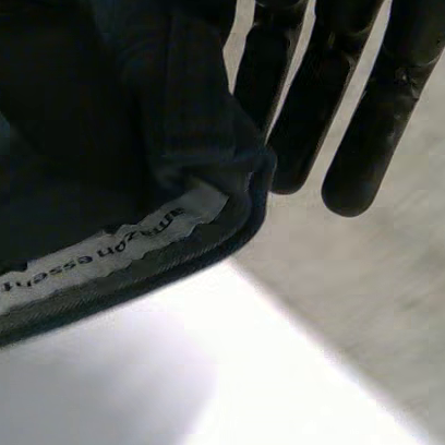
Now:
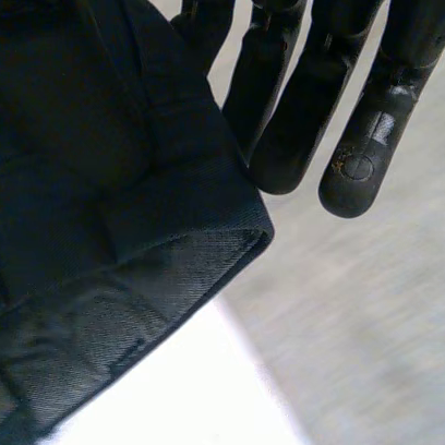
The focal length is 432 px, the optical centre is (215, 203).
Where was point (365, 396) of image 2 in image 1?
[418, 285]
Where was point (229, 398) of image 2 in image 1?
[273, 330]
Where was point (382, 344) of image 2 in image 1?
[418, 222]
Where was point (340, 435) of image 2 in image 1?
[405, 337]
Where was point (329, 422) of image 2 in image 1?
[389, 327]
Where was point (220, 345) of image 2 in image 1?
[245, 282]
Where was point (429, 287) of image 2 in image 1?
out of view
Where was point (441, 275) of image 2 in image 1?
out of view
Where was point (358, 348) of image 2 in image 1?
[393, 236]
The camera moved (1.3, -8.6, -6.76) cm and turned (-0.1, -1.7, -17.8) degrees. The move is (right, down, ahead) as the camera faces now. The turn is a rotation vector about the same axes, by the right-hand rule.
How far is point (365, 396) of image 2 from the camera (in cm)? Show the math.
Match in image 1: (418, 285)
Lens distortion: small
With the camera's turn undone = (418, 285) rotated by (0.1, 1.7, 17.8) degrees = (398, 346)
Disparity in y = 346 − 396 = -50 px
Pixels from centre = 346 − 203 = 143 px
Depth = (focal length × move down − pixels from centre × move ahead) / disparity = (432 × (-8.6) − 143 × (-6.76)) / (-50) = (-3715.2 − (-966.68)) / (-50) = -2748.52 / (-50) = 55.0 cm
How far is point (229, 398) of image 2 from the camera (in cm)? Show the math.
Match in image 1: (273, 330)
Lens distortion: small
With the camera's turn undone = (273, 330) rotated by (0.1, 1.7, 17.8) degrees = (244, 343)
Disparity in y = 343 − 398 = -55 px
Pixels from centre = 343 − 203 = 140 px
Depth = (focal length × move down − pixels from centre × move ahead) / disparity = (432 × (-8.6) − 140 × (-6.76)) / (-55) = (-3715.2 − (-946.4)) / (-55) = -2768.8 / (-55) = 50.3 cm
